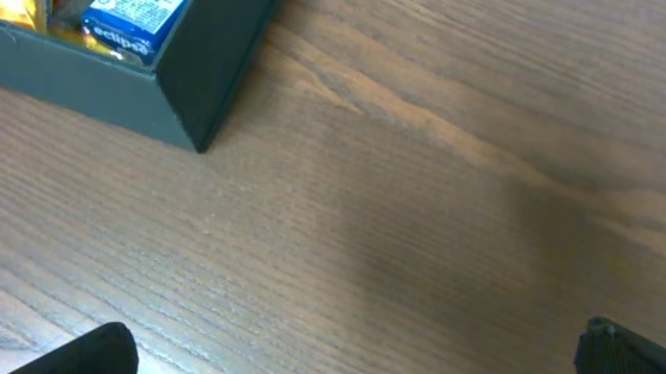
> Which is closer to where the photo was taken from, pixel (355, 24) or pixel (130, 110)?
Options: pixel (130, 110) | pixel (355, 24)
pixel (130, 110)
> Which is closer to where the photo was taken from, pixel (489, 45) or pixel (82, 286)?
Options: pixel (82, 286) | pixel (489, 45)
pixel (82, 286)
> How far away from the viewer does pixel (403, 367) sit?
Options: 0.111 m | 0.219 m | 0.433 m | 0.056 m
0.219 m
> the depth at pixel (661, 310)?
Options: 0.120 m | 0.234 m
0.234 m
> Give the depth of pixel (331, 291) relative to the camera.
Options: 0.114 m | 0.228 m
0.228 m
